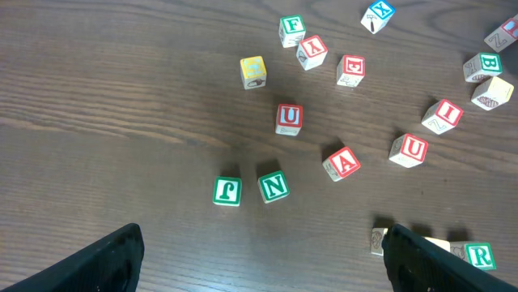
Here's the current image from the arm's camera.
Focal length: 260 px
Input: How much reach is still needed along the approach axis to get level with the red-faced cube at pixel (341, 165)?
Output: 203 millimeters
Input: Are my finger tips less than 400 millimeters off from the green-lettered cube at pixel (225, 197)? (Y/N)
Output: Y
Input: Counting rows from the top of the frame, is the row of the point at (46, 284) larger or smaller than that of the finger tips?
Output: Larger
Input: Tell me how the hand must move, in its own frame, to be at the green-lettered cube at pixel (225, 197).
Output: Left by 40 millimeters, down by 111 millimeters and forward by 171 millimeters
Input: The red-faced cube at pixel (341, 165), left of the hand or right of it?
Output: Right
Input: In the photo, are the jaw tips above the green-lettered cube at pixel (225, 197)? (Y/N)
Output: N
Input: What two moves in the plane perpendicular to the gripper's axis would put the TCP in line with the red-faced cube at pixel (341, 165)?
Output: Right by 97 millimeters and down by 87 millimeters
